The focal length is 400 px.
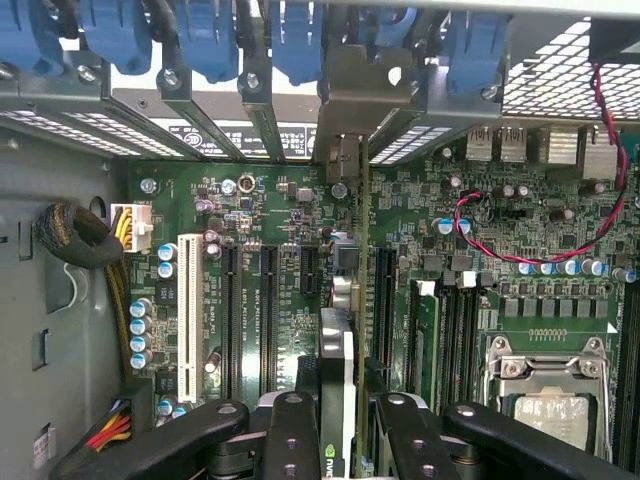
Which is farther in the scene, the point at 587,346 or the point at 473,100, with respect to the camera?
the point at 587,346

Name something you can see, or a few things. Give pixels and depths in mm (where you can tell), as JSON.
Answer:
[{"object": "gpu", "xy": [339, 341]}, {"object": "green motherboard", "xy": [271, 199], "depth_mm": 210}, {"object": "processor socket", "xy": [546, 400], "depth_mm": 217}]

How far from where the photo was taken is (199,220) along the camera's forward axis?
0.684 ft

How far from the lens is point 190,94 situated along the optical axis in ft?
0.330

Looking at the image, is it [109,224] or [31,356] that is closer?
[31,356]

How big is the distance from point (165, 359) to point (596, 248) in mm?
246

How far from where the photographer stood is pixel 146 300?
0.207 meters

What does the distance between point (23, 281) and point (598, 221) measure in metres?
0.276

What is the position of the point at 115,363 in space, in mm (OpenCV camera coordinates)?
(-108, 63, 208)

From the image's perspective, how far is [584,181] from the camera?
21.2cm

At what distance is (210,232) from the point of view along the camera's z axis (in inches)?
7.95

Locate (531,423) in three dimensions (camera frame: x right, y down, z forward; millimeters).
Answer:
(118, 99, 216)

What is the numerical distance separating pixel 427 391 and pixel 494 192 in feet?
0.361

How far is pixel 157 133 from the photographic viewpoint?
144 mm

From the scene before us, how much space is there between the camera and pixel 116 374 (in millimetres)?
209

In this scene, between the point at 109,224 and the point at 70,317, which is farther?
the point at 109,224

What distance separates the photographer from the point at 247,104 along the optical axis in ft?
0.337

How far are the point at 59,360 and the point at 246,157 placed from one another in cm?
12.3
